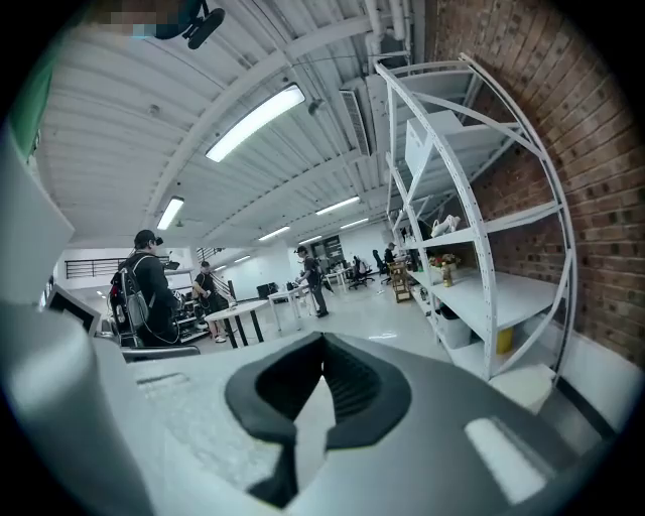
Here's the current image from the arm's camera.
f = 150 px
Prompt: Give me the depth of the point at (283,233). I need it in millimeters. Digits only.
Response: 4659

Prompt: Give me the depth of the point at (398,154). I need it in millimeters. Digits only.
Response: 1156

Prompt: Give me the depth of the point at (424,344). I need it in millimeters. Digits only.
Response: 1253

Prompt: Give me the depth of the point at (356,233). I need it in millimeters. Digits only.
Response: 5143

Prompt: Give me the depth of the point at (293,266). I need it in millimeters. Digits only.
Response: 4490

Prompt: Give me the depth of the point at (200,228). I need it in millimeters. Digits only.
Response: 3381

